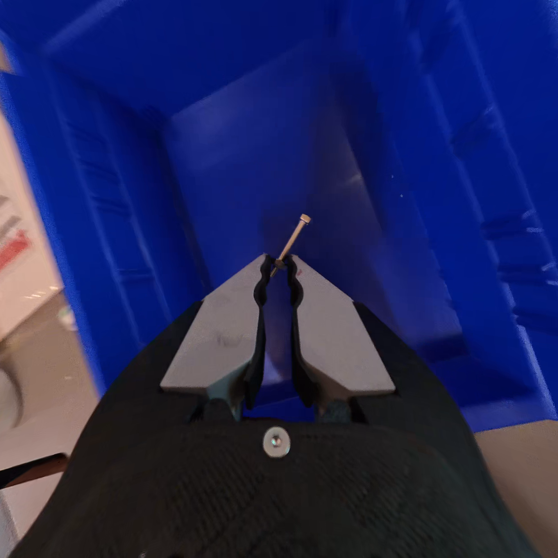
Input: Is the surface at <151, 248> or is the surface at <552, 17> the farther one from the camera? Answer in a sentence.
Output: My answer is the surface at <151, 248>.
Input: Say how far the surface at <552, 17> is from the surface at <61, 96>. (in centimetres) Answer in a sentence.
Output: The distance is about 22.5 centimetres.
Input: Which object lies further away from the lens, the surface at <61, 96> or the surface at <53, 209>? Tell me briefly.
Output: Looks like the surface at <61, 96>.
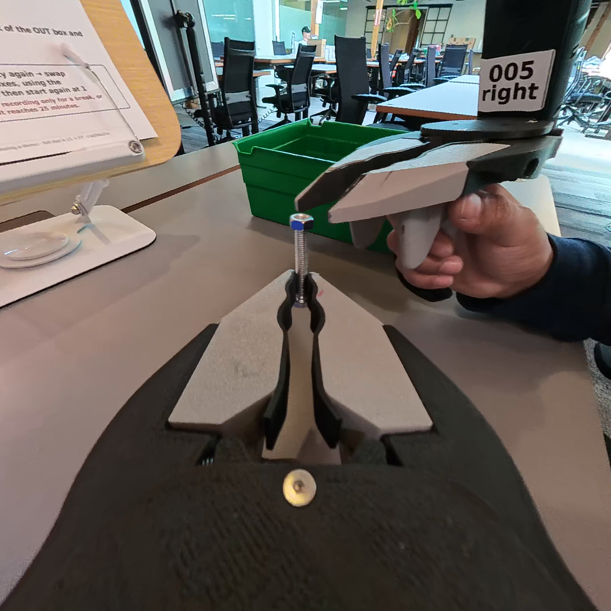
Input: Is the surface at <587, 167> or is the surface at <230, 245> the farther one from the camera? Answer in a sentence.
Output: My answer is the surface at <587, 167>.
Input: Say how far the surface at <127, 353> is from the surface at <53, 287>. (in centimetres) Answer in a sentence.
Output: The distance is about 14.4 centimetres.
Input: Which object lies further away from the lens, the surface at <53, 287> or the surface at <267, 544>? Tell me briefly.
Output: Looks like the surface at <53, 287>.
